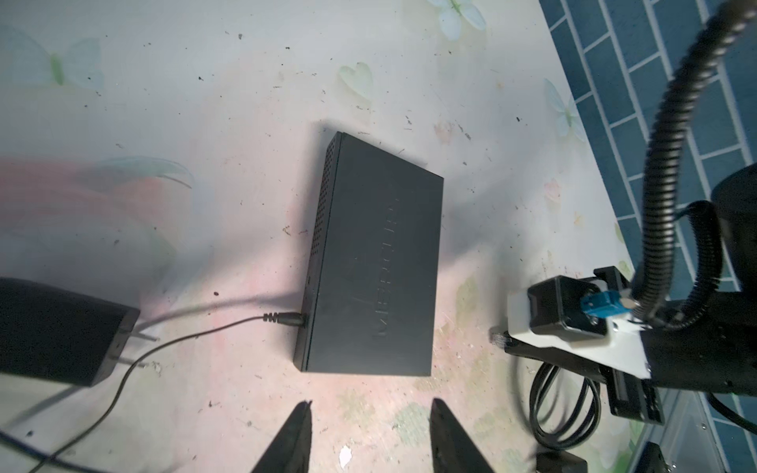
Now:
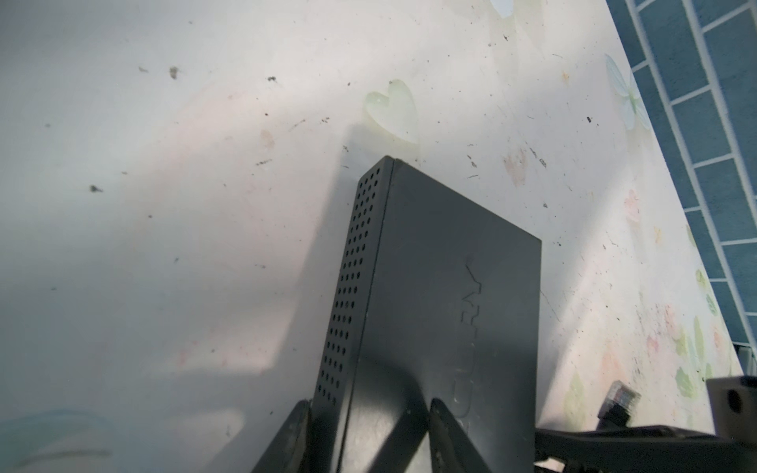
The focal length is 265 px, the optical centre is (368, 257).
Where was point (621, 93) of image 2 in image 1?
[556, 108]
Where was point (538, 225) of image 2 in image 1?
[456, 174]
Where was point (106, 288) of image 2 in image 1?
[199, 120]
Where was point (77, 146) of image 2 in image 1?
[196, 59]
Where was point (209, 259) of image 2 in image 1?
[244, 123]
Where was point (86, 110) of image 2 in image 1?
[201, 45]
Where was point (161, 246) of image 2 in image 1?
[224, 110]
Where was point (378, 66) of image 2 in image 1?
[351, 52]
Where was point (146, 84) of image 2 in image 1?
[227, 39]
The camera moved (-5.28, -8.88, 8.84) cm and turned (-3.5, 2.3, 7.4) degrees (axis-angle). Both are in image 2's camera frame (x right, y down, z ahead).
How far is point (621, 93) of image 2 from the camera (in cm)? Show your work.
Match in image 1: (556, 108)
Lens distortion: small, but non-square pixels can throw off triangulation
Estimated depth ~ 29.9 cm
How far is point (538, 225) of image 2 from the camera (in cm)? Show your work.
Match in image 1: (456, 174)
Lens distortion: small
With the camera's turn undone = (456, 174) rotated by (3.5, -2.3, -7.4) degrees = (434, 147)
Disparity in x = 434 - 538 = -104 px
Pixels from centre = 434 - 368 = 66 px
Depth = (focal length * move right - pixels from centre * move ahead) / disparity = (265 * (-5.28) - 66 * 8.84) / (-104) = (-1399.2 - 583.44) / (-104) = -1982.64 / (-104) = 19.1 cm
